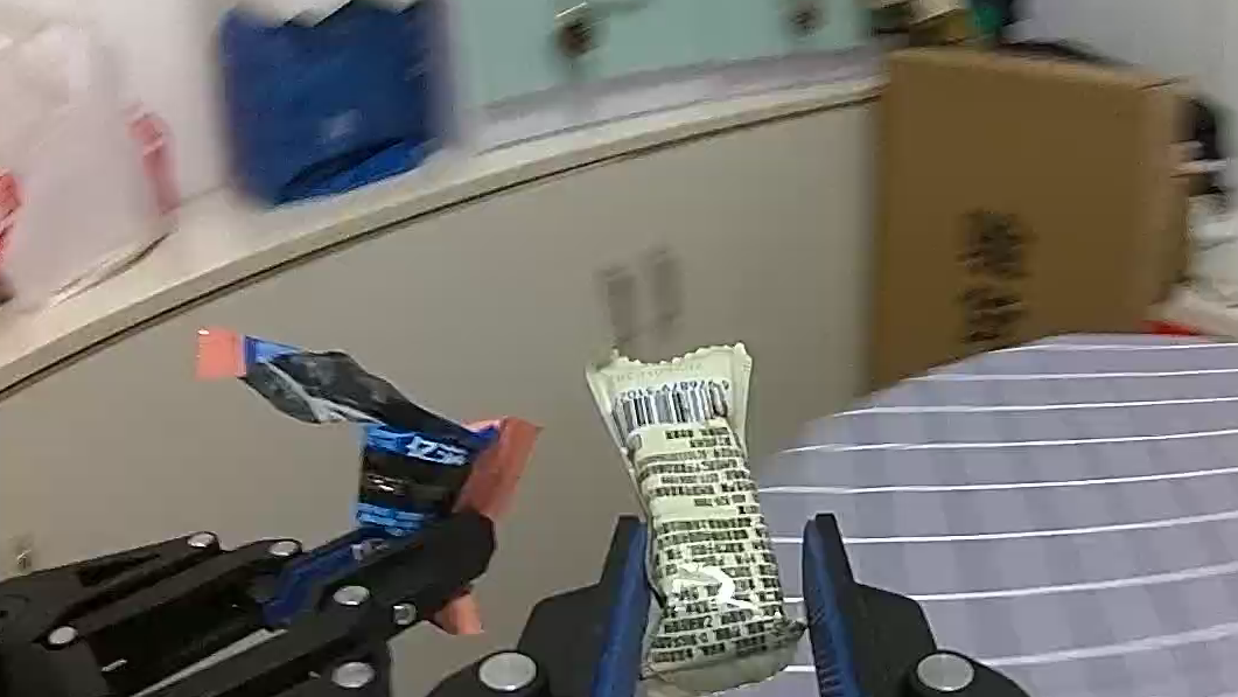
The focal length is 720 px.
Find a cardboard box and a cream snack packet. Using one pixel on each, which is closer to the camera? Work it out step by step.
Cardboard box: at (1029, 201), depth ≈ 96.3 cm
Cream snack packet: at (673, 417), depth ≈ 13.6 cm
Comparison: 13.6 < 96.3
Closer: cream snack packet
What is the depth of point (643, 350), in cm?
88.5
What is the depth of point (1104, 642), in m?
0.222
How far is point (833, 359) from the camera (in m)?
1.231
